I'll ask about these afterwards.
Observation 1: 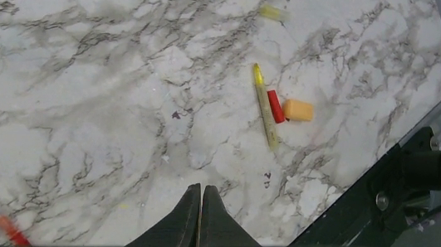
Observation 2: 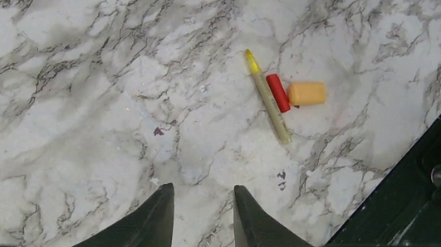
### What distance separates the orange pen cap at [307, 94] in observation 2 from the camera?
33.8 cm

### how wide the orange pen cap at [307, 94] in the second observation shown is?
2.4 cm

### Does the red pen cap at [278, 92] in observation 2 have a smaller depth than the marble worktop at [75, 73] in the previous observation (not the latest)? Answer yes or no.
no

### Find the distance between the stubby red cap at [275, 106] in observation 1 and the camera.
39.8 cm

